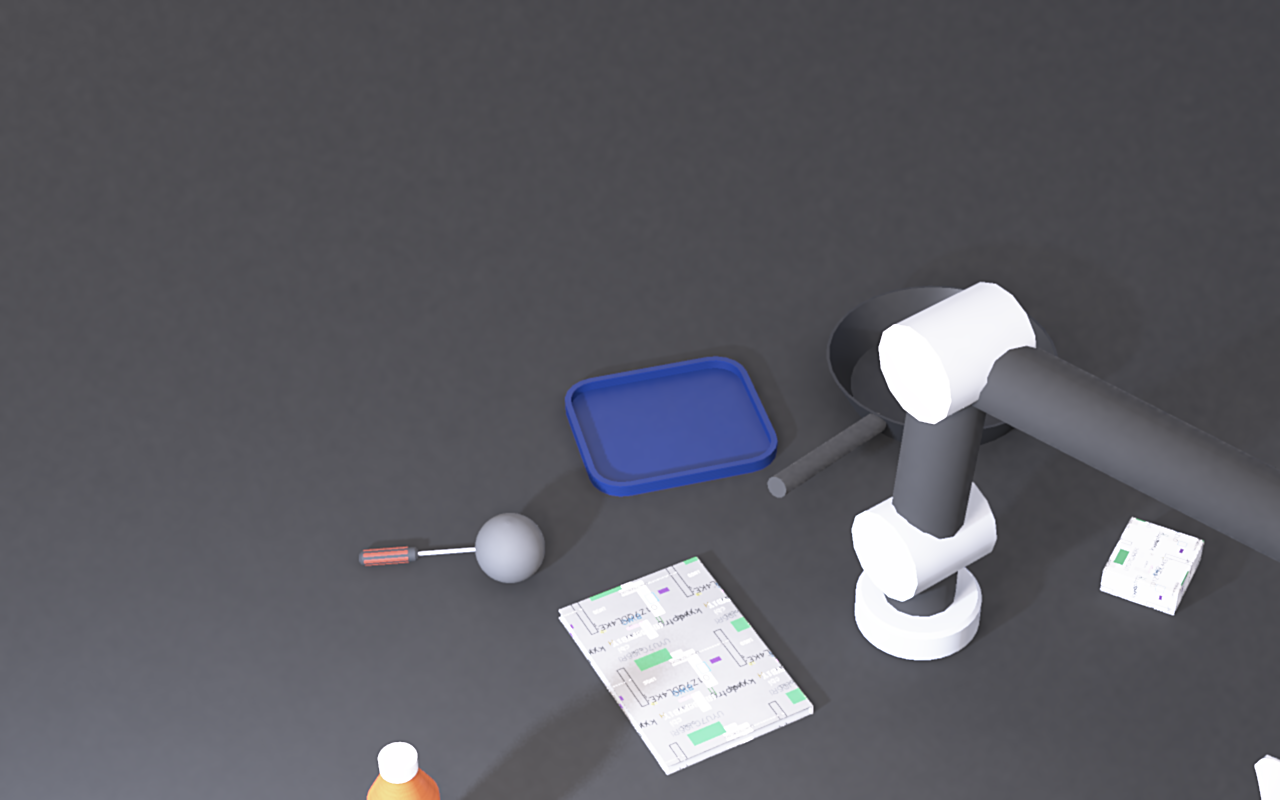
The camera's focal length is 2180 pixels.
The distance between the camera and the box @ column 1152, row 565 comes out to 2.05 meters.
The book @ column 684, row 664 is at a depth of 1.99 meters.
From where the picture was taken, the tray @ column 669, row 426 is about 2.25 meters away.
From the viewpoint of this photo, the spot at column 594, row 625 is 2.03 meters away.
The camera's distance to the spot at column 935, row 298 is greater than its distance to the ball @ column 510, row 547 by 0.31 meters.
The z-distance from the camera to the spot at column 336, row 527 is 2.15 meters.
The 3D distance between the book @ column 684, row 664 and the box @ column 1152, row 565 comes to 0.45 meters.
